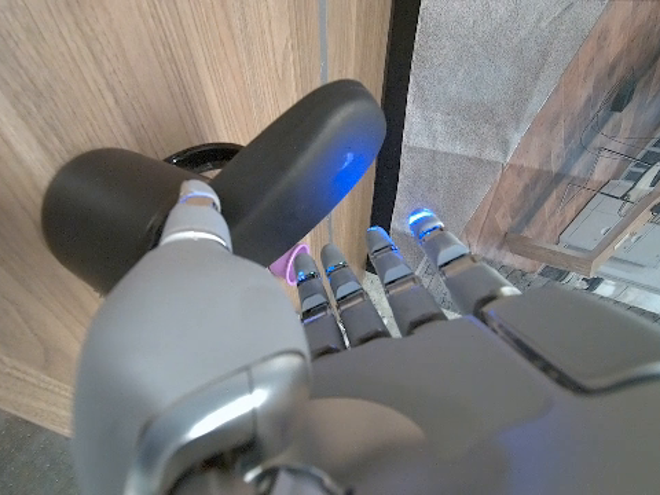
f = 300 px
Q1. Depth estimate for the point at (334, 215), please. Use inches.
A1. 25.5in

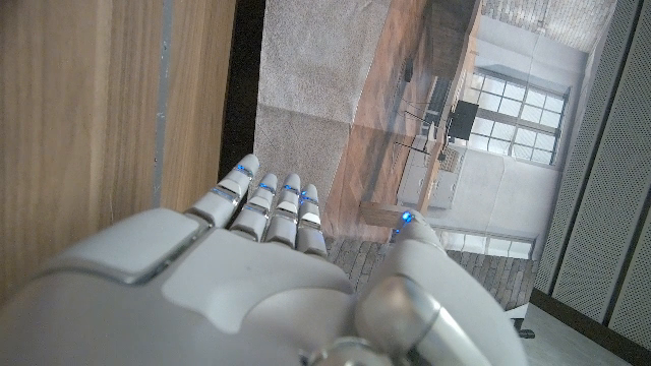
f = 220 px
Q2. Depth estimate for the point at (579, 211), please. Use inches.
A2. 42.5in

